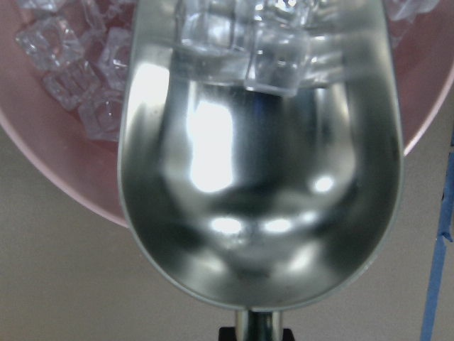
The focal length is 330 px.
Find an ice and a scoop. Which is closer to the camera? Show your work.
Ice: at (72, 84), depth ≈ 15.7 cm
Scoop: at (260, 195), depth ≈ 13.5 cm
Comparison: 13.5 < 15.7
Closer to the camera: scoop
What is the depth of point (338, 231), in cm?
12.4
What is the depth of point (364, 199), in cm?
12.4
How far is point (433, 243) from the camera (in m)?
0.259
